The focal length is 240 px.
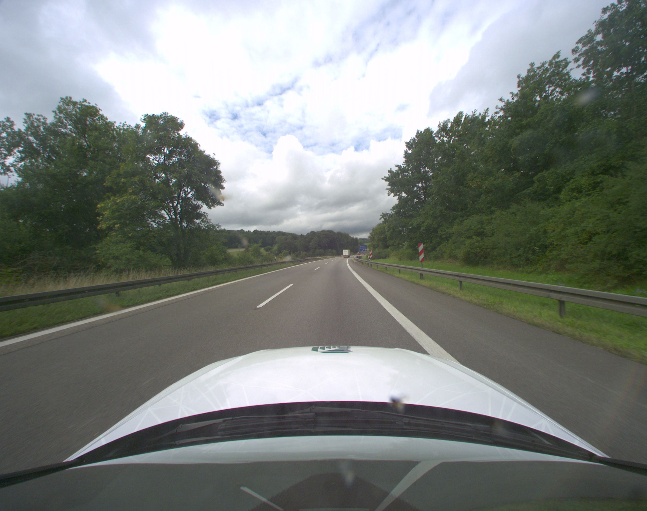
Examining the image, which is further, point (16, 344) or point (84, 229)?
point (84, 229)

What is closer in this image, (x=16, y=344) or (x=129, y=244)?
(x=16, y=344)

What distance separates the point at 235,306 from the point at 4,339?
4.32 meters

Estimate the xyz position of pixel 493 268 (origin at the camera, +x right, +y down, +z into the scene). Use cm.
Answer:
(1070, 89, 1563)

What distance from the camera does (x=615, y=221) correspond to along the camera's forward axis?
730cm

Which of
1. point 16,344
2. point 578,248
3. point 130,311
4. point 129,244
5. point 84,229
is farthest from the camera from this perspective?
point 84,229

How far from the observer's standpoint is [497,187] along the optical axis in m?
16.2

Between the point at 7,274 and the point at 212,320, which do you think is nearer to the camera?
the point at 212,320

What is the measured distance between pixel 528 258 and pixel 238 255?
1115 inches

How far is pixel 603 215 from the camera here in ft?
24.7

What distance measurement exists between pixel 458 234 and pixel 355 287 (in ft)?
42.1

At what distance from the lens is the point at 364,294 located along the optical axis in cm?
928

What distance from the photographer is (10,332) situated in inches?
193

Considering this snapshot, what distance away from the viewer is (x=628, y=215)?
28.1 feet

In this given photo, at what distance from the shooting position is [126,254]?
523 inches

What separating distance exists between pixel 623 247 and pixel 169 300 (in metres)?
15.1

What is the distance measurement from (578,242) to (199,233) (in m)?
23.1

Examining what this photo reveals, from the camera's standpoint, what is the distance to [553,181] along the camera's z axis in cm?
1252

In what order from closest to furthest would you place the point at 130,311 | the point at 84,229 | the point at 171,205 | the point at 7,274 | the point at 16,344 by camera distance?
the point at 16,344, the point at 130,311, the point at 7,274, the point at 171,205, the point at 84,229

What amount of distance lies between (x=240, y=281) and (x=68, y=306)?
8371 mm

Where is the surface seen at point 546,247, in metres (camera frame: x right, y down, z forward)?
(11.26, -0.33, 12.47)

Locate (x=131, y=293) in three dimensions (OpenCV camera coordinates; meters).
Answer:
(-7.24, 1.42, 8.92)

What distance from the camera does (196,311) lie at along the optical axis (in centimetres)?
674
